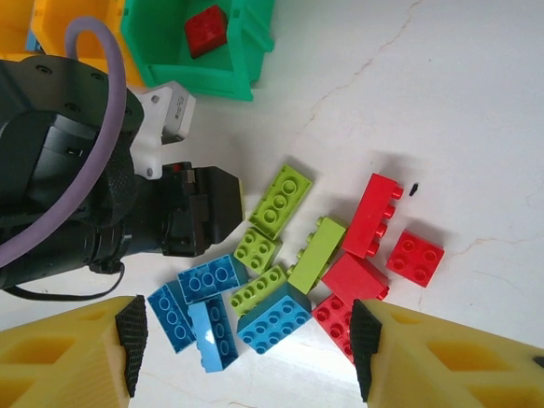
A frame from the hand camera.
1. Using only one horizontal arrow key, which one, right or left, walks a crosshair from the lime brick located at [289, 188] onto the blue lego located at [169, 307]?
Left.
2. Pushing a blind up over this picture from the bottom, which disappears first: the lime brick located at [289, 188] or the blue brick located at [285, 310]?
The blue brick.
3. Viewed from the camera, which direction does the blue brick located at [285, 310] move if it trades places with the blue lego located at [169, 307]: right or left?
Left.
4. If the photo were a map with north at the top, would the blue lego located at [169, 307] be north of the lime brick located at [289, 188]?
No.
